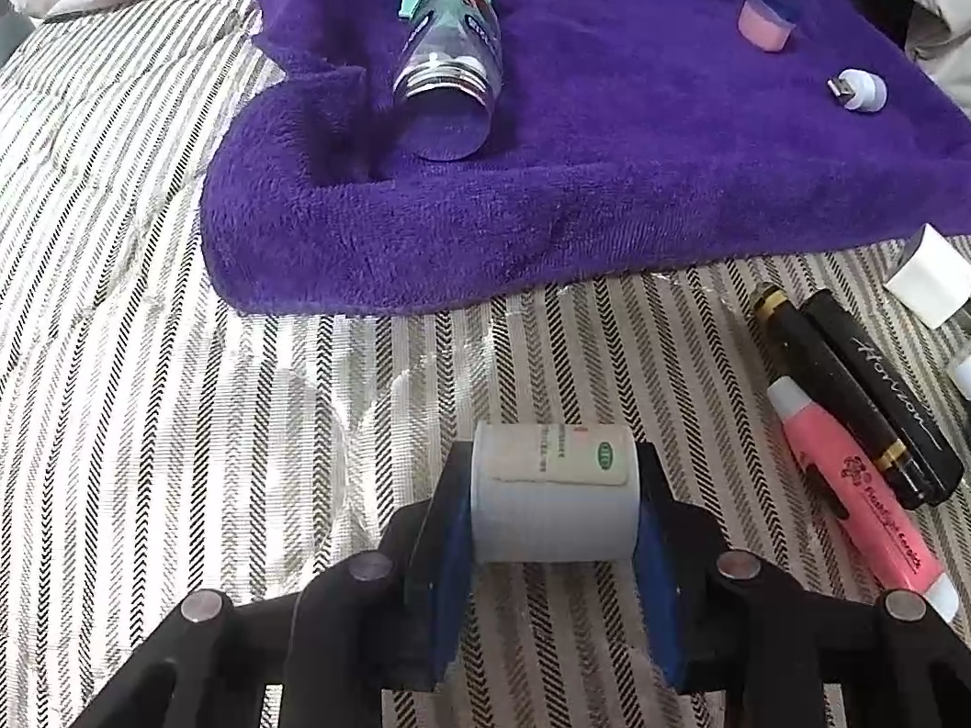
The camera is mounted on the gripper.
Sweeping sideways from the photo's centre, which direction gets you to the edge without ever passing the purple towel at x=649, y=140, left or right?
left
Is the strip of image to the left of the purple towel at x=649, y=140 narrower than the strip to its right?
no
